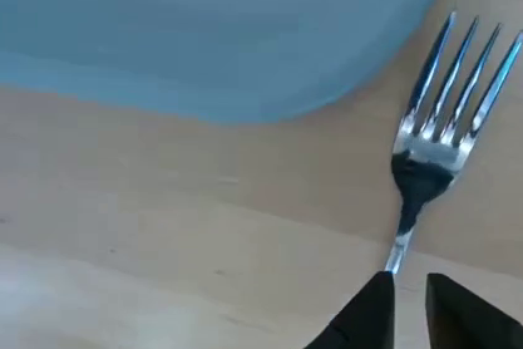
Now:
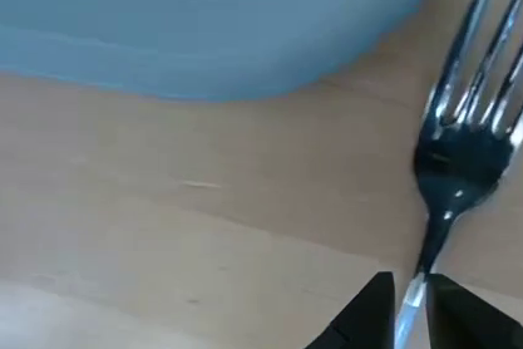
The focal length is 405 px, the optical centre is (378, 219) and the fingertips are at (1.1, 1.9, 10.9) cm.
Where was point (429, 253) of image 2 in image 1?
[403, 231]
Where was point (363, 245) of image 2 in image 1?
[350, 226]
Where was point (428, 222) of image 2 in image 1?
[402, 209]
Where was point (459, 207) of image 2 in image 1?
[426, 197]
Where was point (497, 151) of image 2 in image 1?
[452, 157]
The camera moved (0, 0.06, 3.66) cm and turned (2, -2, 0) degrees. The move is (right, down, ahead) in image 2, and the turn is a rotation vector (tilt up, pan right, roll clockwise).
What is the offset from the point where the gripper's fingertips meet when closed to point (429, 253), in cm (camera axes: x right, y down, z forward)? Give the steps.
In image 1: (403, 231)
Lens distortion: small
With the camera's turn undone = (403, 231) rotated by (-2, 2, 0) degrees = (417, 245)
Parallax in x = 417 - 429 = -12 px
Pixels from centre = 417 - 378 = 39 px
Depth = (focal length · move right - pixels from centre · move ahead) / parallax = (405 · 0 - 39 · 3.66) / (-12) = (0 - 142.74) / (-12) = -142.74 / (-12) = 11.9 cm
Right of the camera = (x - centre x) · depth / focal length = (429 - 378) · 11.9 / 405 = 1.5 cm
Down from the camera = (y - centre y) · depth / focal length = (253 - 219) · 11.9 / 405 = 1.0 cm
From the fingertips = (right, down, depth) - fingertips = (1.5, 1.0, 11.9) - (1.1, 1.9, 10.9) = (0.4, -0.9, 1.0) cm
Would closing now pinch that exact spot? maybe
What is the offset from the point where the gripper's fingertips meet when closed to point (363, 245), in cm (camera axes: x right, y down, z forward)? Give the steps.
In image 1: (350, 226)
Lens distortion: small
With the camera's turn undone = (350, 226) rotated by (-2, 2, 0) degrees = (364, 240)
Parallax in y = 240 - 245 = -5 px, too small to triangulate
Estimated depth ≈ 11.8 cm
Right of the camera = (x - centre x) · depth / focal length = (363 - 378) · 11.8 / 405 = -0.4 cm
Down from the camera = (y - centre y) · depth / focal length = (245 - 219) · 11.8 / 405 = 0.8 cm
From the fingertips = (right, down, depth) - fingertips = (-0.4, 0.8, 11.8) - (1.1, 1.9, 10.9) = (-1.5, -1.1, 0.9) cm
Would closing now pinch that exact spot? maybe
